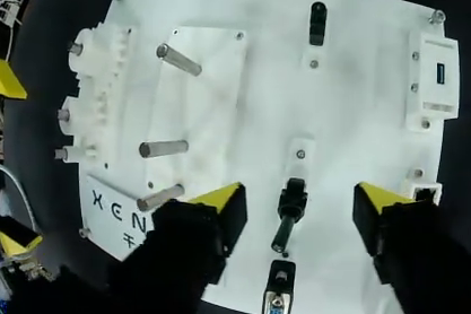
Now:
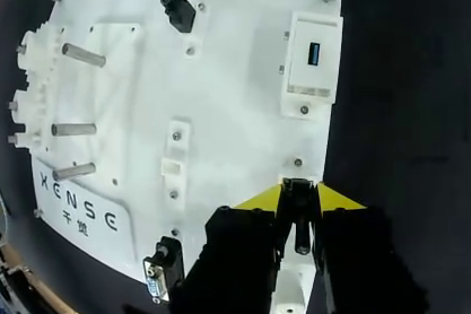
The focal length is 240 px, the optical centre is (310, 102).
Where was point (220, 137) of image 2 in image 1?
[348, 152]
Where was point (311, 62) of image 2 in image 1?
[439, 81]
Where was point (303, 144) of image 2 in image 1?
[422, 155]
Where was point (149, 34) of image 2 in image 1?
[258, 43]
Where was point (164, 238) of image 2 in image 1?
[278, 262]
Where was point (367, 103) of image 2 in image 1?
[467, 116]
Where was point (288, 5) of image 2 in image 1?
[402, 24]
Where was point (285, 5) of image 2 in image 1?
[399, 24]
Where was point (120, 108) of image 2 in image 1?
[221, 124]
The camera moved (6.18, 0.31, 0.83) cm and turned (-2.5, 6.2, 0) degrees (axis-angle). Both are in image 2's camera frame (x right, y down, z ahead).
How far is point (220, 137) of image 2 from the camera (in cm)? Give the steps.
Same point in image 1: (348, 152)
Lens distortion: too large to triangulate
Estimated depth: about 13.6 cm
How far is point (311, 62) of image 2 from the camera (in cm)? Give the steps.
Same point in image 1: (439, 81)
Lens distortion: too large to triangulate
Estimated depth: about 12.5 cm
